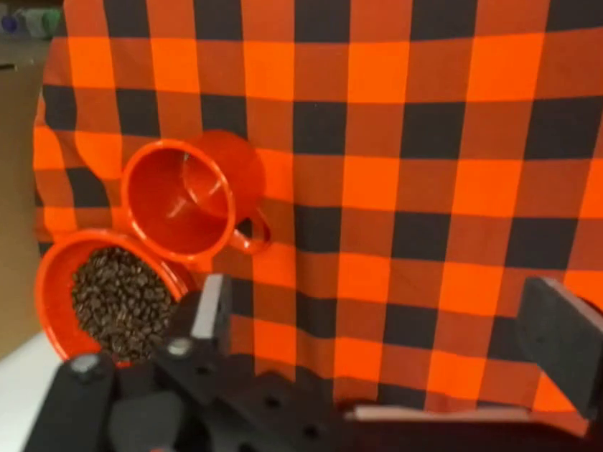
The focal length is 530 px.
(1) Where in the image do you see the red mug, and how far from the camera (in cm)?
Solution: (237, 169), 37.6cm
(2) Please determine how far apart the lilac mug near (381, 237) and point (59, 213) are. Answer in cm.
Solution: I can't answer that: there isn't a lilac mug in the photo.
